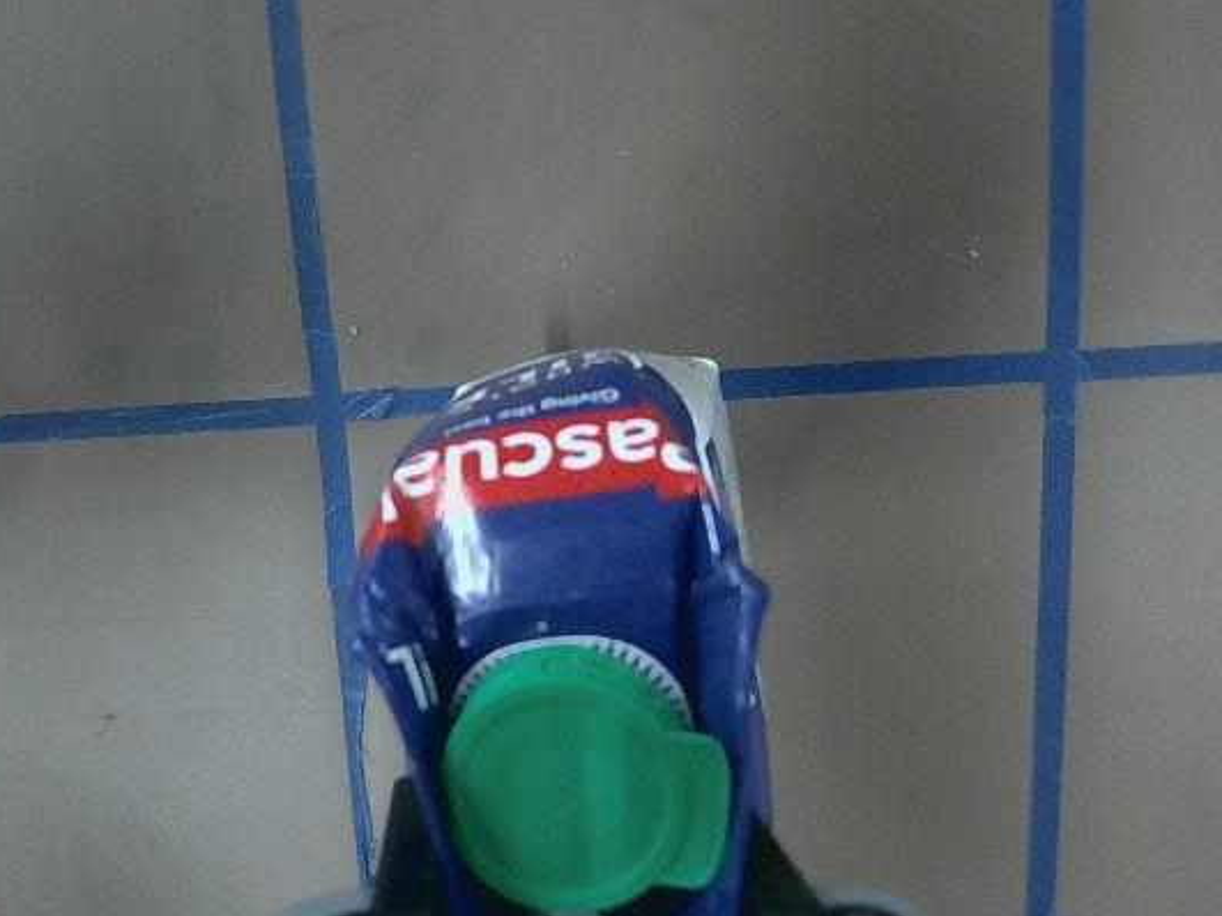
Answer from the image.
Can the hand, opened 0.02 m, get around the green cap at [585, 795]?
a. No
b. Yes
a
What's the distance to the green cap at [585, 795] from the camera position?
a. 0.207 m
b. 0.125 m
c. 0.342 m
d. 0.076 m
b
